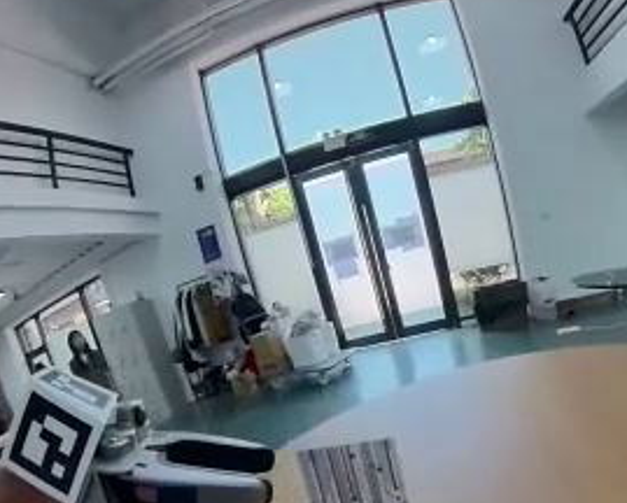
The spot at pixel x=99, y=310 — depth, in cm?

It's 551.4 centimetres away.

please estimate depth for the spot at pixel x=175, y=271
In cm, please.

About 492.2 centimetres.

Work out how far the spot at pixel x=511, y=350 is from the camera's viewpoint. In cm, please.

It's about 266.1 centimetres away.

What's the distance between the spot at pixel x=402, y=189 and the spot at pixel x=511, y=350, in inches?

roughly 92.9 inches

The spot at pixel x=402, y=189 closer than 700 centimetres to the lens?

Yes

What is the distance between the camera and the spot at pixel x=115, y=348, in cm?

About 477.5 centimetres from the camera.

